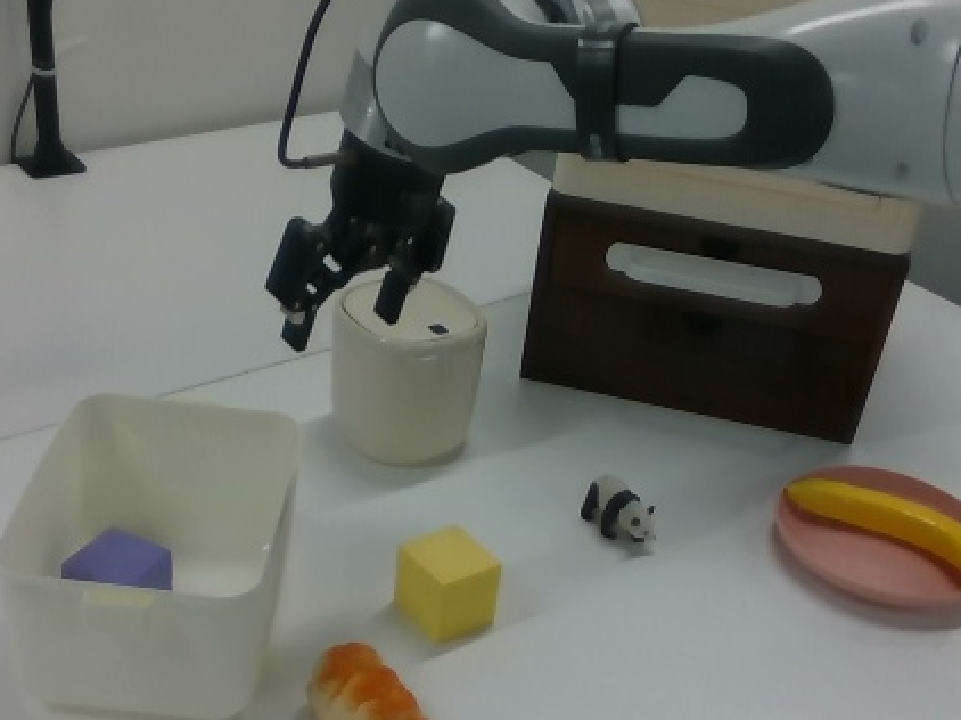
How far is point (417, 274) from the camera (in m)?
1.026
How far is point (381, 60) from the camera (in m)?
0.747
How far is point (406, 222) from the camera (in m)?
0.930
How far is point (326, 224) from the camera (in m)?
0.940
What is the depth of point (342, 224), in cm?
93.5
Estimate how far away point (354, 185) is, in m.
0.918
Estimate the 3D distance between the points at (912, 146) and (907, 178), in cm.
2.0
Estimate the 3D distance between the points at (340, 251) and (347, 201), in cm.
3.8
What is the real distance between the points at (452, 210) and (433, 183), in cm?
8.1
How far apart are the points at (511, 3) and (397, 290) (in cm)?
32.6
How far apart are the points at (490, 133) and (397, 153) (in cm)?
16.7
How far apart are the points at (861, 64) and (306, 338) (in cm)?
45.9
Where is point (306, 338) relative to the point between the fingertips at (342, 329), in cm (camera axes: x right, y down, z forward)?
-2.3, 1.0, -4.2
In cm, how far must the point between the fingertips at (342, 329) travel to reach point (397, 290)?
5.1
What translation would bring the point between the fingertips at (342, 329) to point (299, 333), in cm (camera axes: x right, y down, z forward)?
-2.8, 0.7, -4.4
